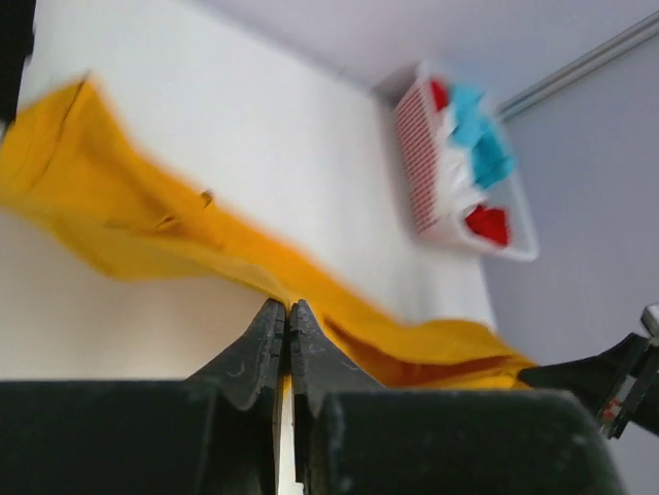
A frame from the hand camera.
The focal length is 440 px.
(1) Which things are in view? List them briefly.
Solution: Orange-yellow fabric, dark grippers, white basket, colourful cloth-like items, white surface
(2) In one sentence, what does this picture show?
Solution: Robot grippers are handling an orange-yellow piece of fabric on a white surface, with a basket of colourful items behind it.
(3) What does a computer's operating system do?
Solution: It manages the computer's hardware and lets other programs run on it.
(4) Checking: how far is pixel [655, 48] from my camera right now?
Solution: 31.6 in
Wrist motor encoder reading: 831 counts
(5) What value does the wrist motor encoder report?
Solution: 831 counts
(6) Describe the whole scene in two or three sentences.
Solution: A dark gripper is over a white surface, with a crumpled orange-yellow cloth or garment stretched out beneath it. Another dark gripper at the right holds one end of the cloth. Further back, a white basket contains red, white and blue cloth-like items.
